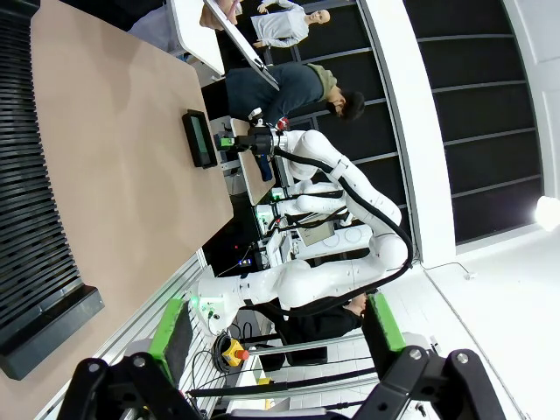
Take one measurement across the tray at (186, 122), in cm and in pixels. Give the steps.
Physical size ≈ 19.1 cm
Edge pixels: (191, 109), (207, 168)
Apparent size = √((207 - 191)² + (168 - 109)²) = 61 px
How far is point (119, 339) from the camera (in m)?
0.63
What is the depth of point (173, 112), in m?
0.84
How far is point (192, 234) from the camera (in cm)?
81.3
